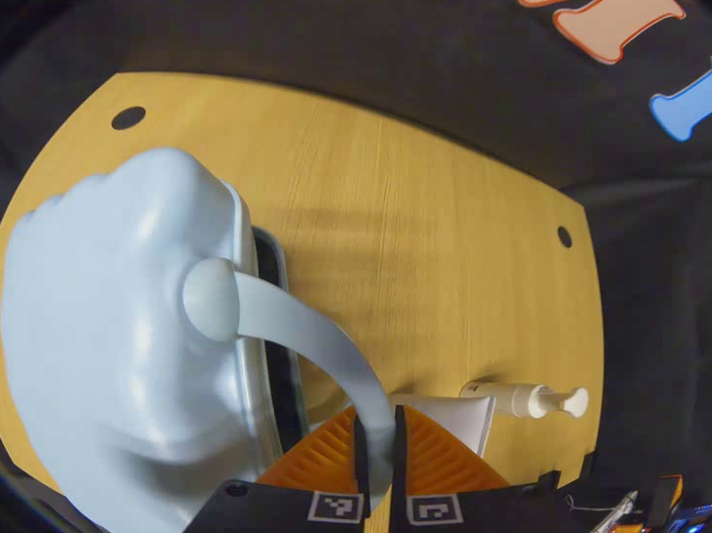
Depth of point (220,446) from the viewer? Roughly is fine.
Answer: 9 centimetres
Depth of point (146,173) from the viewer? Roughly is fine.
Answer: 9 centimetres
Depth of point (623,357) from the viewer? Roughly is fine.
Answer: 53 centimetres
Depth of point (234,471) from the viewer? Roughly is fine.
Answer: 9 centimetres
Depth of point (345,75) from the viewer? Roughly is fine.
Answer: 38 centimetres
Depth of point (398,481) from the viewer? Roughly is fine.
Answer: 7 centimetres
